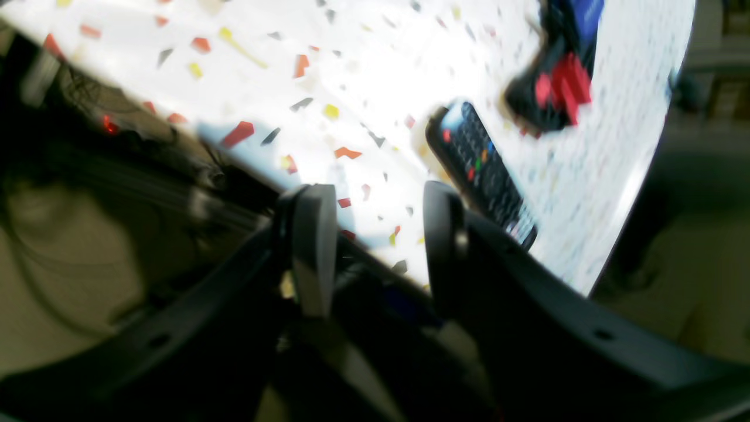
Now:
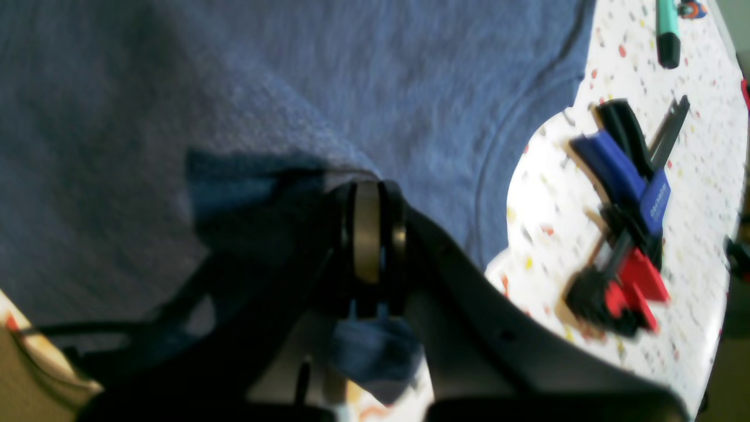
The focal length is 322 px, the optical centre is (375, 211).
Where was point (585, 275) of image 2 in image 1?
[523, 78]
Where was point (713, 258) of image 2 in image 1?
[654, 86]
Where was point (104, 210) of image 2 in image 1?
out of view
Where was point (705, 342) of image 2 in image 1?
[637, 156]
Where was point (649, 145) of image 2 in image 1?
out of view
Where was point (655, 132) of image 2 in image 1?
out of view
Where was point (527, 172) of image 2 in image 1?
out of view
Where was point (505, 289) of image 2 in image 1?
[451, 79]
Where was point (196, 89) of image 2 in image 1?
out of view
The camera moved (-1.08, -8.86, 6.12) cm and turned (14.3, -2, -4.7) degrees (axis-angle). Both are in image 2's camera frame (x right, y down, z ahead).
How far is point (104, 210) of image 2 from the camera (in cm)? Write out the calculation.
Match in image 1: out of view, so can't triangulate
Estimated depth ≈ 10.4 cm
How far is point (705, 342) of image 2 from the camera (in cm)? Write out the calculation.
Match in image 1: (637, 156)
Lens distortion: small
Without the rotation = (637, 156) rotated by (-14.3, 2, 4.7) degrees = (656, 259)
Shift in y = 259 - 342 = -83 px
Pixels from centre = 259 - 211 = 48 px
Depth = (focal length × move down - pixels from centre × move ahead) / shift = (322 × (-8.86) - 48 × 6.12) / (-83) = (-2852.92 - 293.76) / (-83) = -3146.68 / (-83) = 37.9 cm
